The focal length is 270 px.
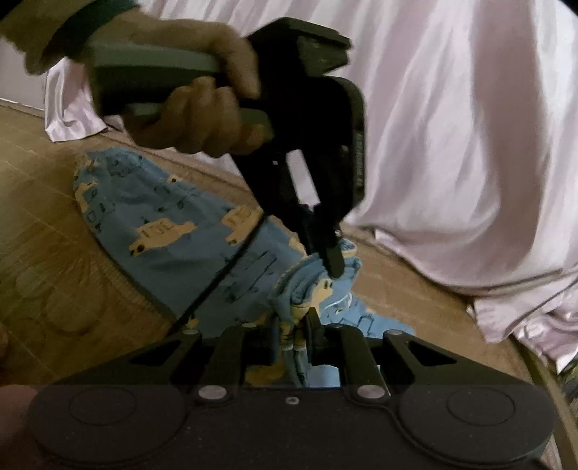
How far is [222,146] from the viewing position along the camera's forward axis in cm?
14.6

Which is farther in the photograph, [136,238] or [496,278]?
[496,278]

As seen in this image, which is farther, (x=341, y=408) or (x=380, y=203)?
(x=380, y=203)

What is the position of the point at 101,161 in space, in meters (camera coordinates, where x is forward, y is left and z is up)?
(0.301, 0.279, 0.129)

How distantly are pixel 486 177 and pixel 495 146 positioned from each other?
62 millimetres

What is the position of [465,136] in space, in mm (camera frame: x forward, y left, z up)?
(383, -304, 205)

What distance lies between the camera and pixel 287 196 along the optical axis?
22.0cm

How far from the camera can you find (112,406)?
43mm

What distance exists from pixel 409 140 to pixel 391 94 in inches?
3.61

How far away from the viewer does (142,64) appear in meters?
0.092

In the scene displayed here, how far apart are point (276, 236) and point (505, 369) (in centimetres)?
46.1

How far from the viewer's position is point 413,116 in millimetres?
413

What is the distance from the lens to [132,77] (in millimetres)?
92

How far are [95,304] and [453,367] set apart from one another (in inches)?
9.09

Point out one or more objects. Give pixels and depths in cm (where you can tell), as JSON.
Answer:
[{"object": "blue pants", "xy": [173, 231], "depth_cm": 28.6}, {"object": "wooden table", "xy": [43, 217]}]

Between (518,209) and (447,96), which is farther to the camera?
(447,96)

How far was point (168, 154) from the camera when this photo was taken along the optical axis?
18.20 inches

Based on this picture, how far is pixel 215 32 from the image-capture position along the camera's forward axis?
0.119m
